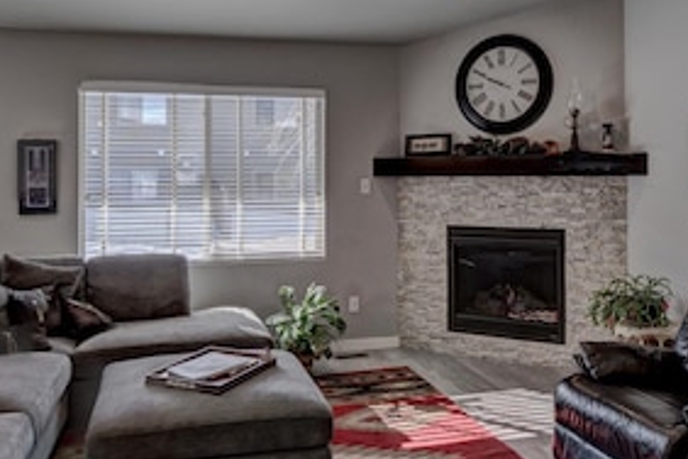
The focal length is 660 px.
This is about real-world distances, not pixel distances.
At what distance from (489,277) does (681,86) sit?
1.98 meters

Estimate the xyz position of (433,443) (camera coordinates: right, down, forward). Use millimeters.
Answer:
(471, 1093, 3466)

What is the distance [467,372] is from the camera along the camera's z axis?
15.5 ft

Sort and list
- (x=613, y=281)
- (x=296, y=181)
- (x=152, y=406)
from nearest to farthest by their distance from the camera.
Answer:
(x=152, y=406) → (x=613, y=281) → (x=296, y=181)

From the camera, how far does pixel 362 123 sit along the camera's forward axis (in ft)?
17.4

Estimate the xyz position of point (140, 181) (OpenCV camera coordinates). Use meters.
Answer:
(-1.52, -0.37, 4.98)

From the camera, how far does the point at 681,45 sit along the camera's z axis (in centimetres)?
393

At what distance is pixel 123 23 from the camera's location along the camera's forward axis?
15.2 ft

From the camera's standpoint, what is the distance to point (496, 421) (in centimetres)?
378

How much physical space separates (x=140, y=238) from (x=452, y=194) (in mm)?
2409

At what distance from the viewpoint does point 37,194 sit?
4.78 m

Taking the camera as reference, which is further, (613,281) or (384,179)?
(384,179)

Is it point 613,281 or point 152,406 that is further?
point 613,281

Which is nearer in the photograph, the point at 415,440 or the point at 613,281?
the point at 415,440

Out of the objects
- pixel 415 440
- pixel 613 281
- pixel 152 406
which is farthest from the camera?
pixel 613 281

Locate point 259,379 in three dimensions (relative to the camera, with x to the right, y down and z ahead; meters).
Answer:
(-0.37, 0.66, 2.98)

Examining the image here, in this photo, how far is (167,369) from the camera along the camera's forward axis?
3079 millimetres

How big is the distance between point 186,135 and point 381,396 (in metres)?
2.44

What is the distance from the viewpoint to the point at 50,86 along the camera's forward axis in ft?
15.6

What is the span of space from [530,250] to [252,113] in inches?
93.9

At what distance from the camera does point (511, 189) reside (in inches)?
192

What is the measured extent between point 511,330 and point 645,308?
122 centimetres

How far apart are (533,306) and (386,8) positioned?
2460 millimetres
